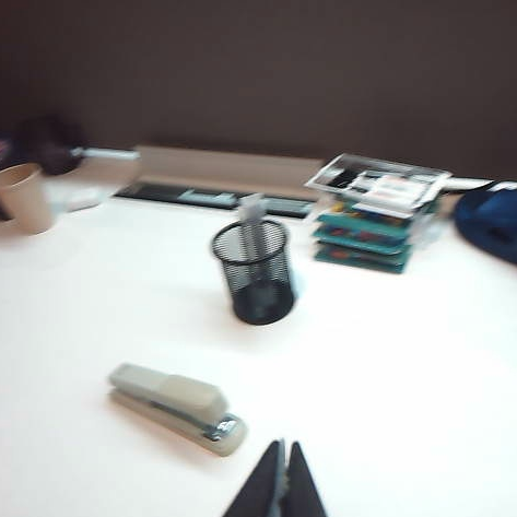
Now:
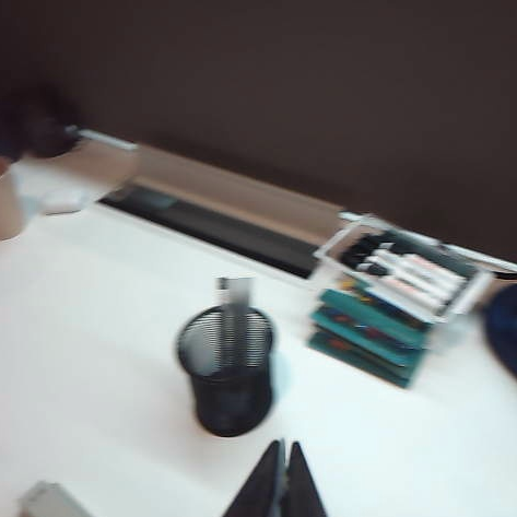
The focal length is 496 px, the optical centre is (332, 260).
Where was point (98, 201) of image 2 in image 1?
[113, 196]
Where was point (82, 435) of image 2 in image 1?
[143, 344]
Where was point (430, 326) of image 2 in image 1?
[410, 222]
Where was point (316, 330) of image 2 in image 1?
[318, 249]
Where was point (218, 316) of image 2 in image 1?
[238, 229]
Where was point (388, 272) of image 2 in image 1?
[368, 190]
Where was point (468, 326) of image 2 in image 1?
[442, 227]
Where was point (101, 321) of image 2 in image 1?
[138, 272]
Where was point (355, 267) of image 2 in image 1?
[341, 188]
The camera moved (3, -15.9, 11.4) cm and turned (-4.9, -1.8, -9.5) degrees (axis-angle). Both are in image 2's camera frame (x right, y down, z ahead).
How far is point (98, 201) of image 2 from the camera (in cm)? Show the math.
In image 1: (113, 196)
Lens distortion: small
Corrected for the turn = (113, 196) rotated by (4.9, 1.8, 9.5) degrees = (145, 119)
Parallax in y = 119 - 201 = -82 px
Pixels from centre = 119 - 260 = -141 px
Depth = (focal length * move down - pixels from centre * move ahead) / parallax = (496 * (-15.9) - (-141) * 11.4) / (-82) = (-7886.4 - (-1607.4)) / (-82) = -6279 / (-82) = 76.6 cm
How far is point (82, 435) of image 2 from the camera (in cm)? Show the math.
In image 1: (143, 344)
Lens distortion: small
Corrected for the turn = (143, 344) rotated by (4.9, 1.8, 9.5) degrees = (154, 270)
Parallax in y = 270 - 435 = -165 px
Pixels from centre = 270 - 260 = 10 px
Depth = (focal length * move down - pixels from centre * move ahead) / parallax = (496 * (-15.9) - 10 * 11.4) / (-165) = (-7886.4 - 114) / (-165) = -8000.4 / (-165) = 48.5 cm
